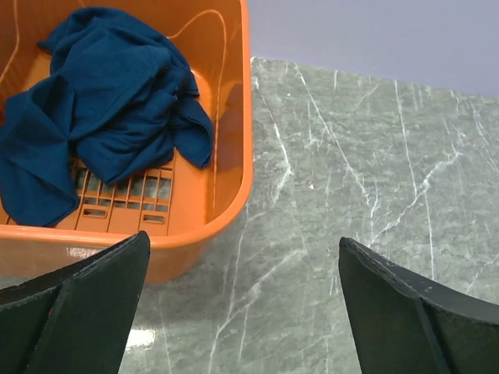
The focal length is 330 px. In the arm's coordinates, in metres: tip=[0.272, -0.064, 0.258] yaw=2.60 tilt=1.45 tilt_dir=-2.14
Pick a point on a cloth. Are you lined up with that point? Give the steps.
Cloth: pixel (115, 103)
Spot straight below the gripper: (183, 339)
Gap right in the image ≈ -0.113 m
Gap up in the image ≈ 0.215 m
Image right, in the arm's axes = (cos(yaw), sin(yaw)) = (cos(2.60), sin(2.60)) = (-0.857, 0.516)
Image up, in the arm's axes = (-sin(yaw), cos(yaw)) = (-0.516, -0.857)
Move = gap right · image right + gap up · image up = -0.113 · (-0.857, 0.516) + 0.215 · (-0.516, -0.857) = (-0.014, -0.243) m
New position = tip + move = (0.272, -0.064) + (-0.014, -0.243) = (0.258, -0.307) m
Length of the move = √((-0.014)² + (-0.243)²) = 0.243 m
Lined up (within 0.02 m)? 0.243 ≥ 0.02, so no
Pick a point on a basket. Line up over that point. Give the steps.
Basket: pixel (181, 202)
Spot straight below the gripper: (183, 339)
Gap right in the image ≈ -0.025 m
Gap up in the image ≈ 0.153 m
Image right, in the arm's axes = (cos(yaw), sin(yaw)) = (cos(2.60), sin(2.60)) = (-0.857, 0.516)
Image up, in the arm's axes = (-sin(yaw), cos(yaw)) = (-0.516, -0.857)
Move = gap right · image right + gap up · image up = -0.025 · (-0.857, 0.516) + 0.153 · (-0.516, -0.857) = (-0.058, -0.144) m
New position = tip + move = (0.272, -0.064) + (-0.058, -0.144) = (0.214, -0.208) m
Length of the move = √((-0.058)² + (-0.144)²) = 0.155 m
Lined up before the move (within 0.02 m)? 0.155 ≥ 0.02, so no
